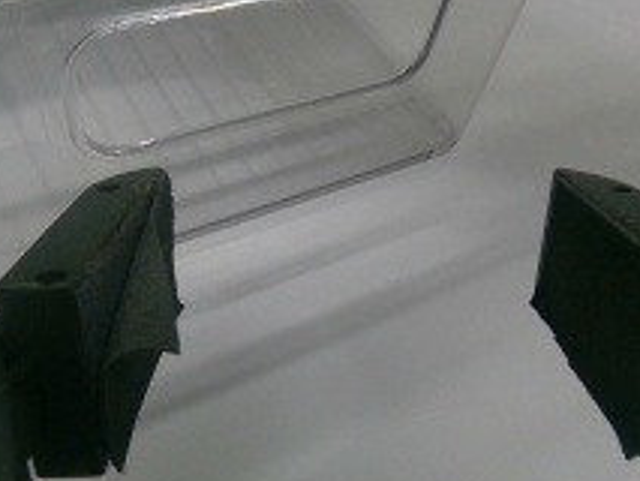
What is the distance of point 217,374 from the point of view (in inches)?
5.97

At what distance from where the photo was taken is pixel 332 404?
0.152m

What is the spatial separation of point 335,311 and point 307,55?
0.326ft

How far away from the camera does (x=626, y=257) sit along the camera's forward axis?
0.284ft

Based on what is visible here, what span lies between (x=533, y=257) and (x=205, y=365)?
0.100 metres

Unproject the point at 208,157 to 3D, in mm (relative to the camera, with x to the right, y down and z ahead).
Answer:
(-32, -24, 189)

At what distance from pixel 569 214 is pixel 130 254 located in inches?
2.59

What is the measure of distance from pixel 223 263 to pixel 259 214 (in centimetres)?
1.9

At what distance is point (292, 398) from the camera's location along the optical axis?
0.497 feet

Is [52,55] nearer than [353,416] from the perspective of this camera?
Yes

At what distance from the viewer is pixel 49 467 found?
0.261ft

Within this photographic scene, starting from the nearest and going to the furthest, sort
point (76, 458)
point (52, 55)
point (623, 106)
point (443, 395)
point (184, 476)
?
1. point (76, 458)
2. point (52, 55)
3. point (184, 476)
4. point (443, 395)
5. point (623, 106)

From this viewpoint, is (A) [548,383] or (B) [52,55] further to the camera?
(A) [548,383]

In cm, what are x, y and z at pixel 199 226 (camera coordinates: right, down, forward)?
(-3.2, -0.3, 17.4)

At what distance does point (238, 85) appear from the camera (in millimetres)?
209

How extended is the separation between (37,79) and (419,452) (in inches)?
4.35

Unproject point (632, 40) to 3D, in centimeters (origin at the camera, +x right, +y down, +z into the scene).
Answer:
(13.1, -8.3, 27.2)

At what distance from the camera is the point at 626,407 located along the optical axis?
3.45 inches

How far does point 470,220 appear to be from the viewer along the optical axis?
19.4cm

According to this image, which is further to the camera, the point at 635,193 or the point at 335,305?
the point at 335,305

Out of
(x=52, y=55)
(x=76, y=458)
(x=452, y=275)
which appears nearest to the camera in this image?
(x=76, y=458)

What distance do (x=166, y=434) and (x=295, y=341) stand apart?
0.124 ft

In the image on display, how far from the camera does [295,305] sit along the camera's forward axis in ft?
0.547
